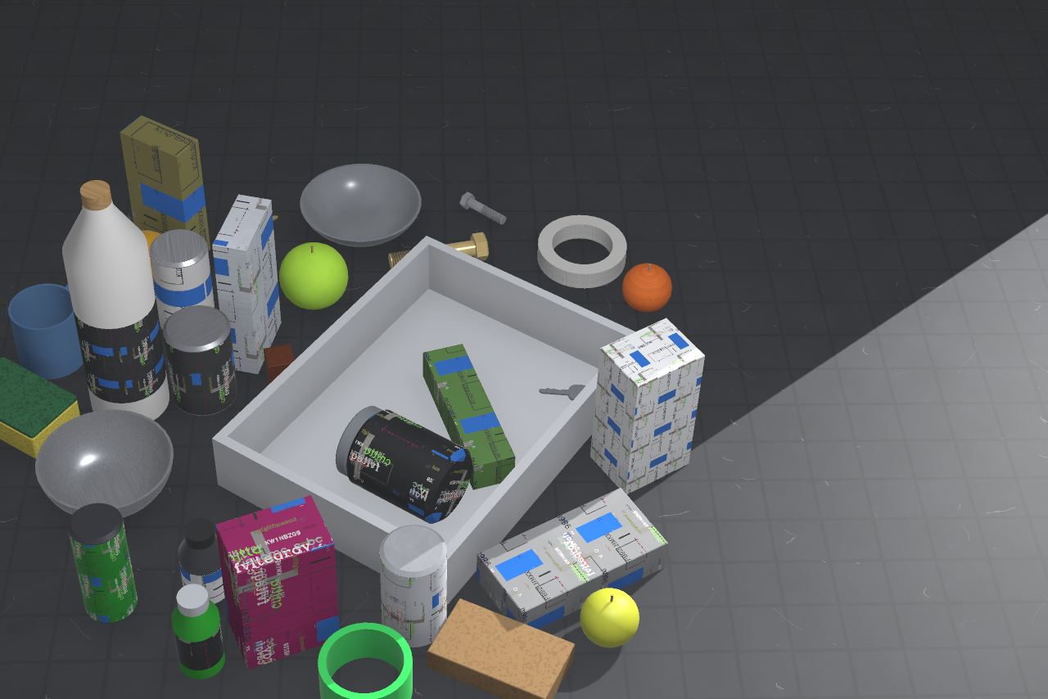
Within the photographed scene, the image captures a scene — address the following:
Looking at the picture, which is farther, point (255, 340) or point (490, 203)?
point (490, 203)

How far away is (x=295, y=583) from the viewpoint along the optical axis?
5.716 feet

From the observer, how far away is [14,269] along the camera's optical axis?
2.21 meters

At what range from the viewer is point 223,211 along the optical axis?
2299mm

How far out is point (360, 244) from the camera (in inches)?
87.37

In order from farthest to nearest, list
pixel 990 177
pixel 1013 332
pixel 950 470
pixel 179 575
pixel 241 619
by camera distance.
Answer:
pixel 990 177 → pixel 1013 332 → pixel 950 470 → pixel 179 575 → pixel 241 619

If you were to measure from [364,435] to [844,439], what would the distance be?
0.55 metres

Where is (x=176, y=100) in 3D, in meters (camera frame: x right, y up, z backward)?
(-0.474, 0.340, -2.460)

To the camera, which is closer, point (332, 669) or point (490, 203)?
point (332, 669)

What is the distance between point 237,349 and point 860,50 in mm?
1064

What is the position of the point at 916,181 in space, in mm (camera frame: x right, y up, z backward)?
(521, 223, -2394)

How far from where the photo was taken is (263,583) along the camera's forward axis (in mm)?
1721

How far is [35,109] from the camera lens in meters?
2.44

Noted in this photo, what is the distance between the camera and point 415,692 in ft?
5.88

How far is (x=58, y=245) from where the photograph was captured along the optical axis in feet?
7.35

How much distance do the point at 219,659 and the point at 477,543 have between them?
11.34 inches

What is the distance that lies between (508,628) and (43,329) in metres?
0.64
